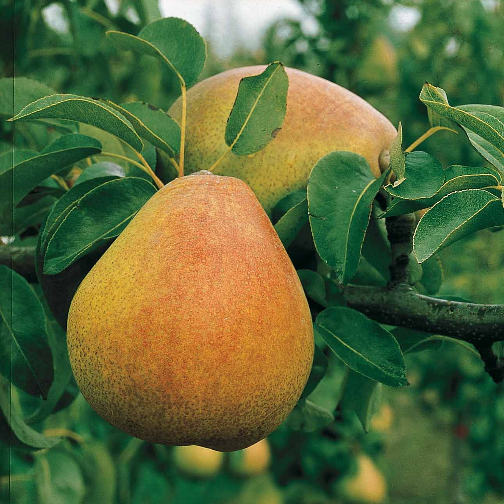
Operator: distance from camera to the ripe pear seen at (192,321)?
A: 0.05 m B: 0.18 m C: 0.33 m D: 0.10 m
Robot: C
Operator: What's the camera depth reading for the spot at (167,211)?
A: 0.21 m B: 0.35 m
Robot: B
Operator: In this photo, does the spot at (440,316) lie less than 0.2 m from the point the shot was taken from?
A: Yes B: No
Robot: B
Operator: How far back from the lens is the spot at (215,308)?
A: 0.08 m B: 0.33 m C: 0.04 m D: 0.16 m
Robot: B
Operator: Camera-to-spot at (2,241) range?
A: 1.04 m B: 0.48 m C: 2.24 m
Robot: B
